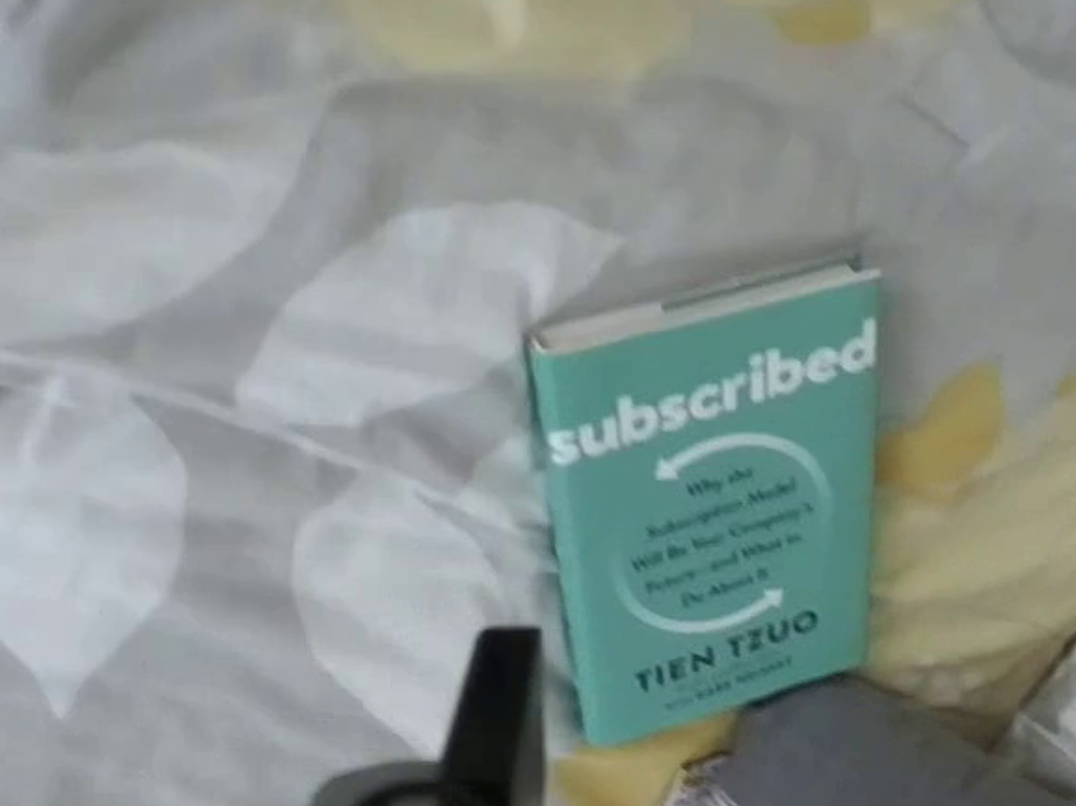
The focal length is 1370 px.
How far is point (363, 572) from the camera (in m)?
0.616
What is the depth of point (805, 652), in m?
0.715
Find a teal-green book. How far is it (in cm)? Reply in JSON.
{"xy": [710, 391], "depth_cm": 61.0}
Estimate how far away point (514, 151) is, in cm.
53.5
